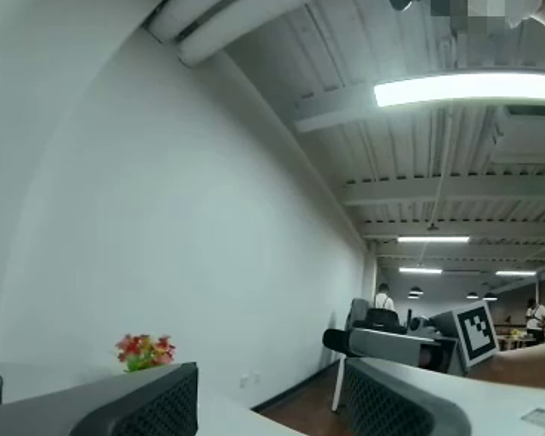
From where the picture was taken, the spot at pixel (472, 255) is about 128in away.
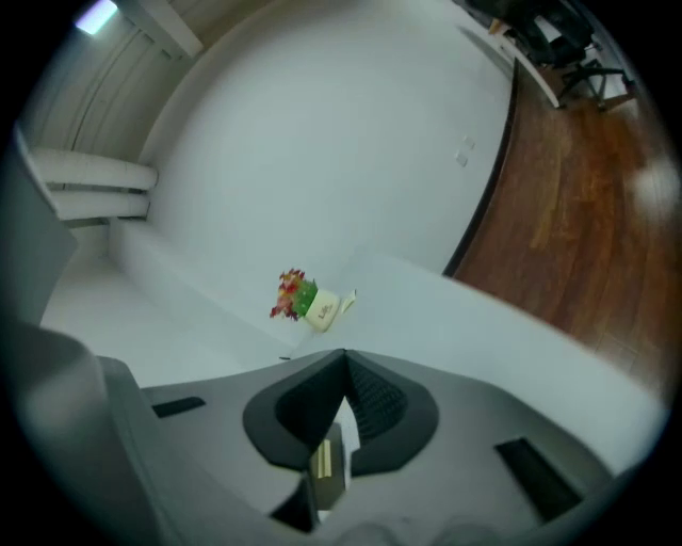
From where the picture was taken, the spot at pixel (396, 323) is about 7in away.
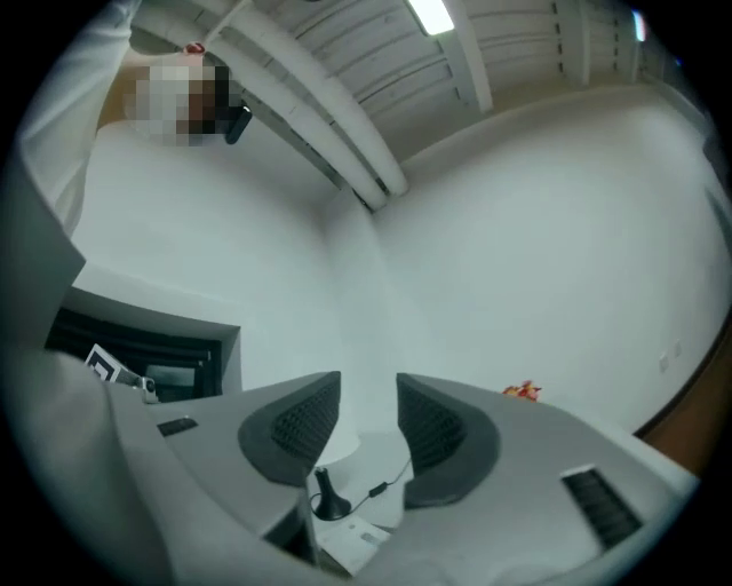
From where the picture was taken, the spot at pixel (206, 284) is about 20in away.
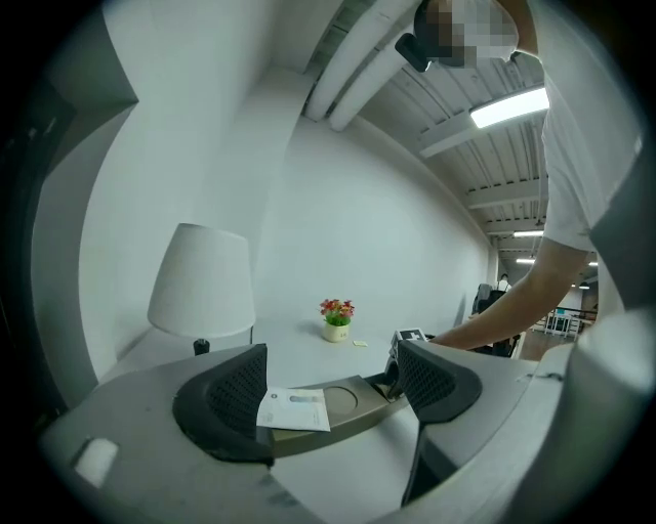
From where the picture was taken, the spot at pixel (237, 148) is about 27in away.
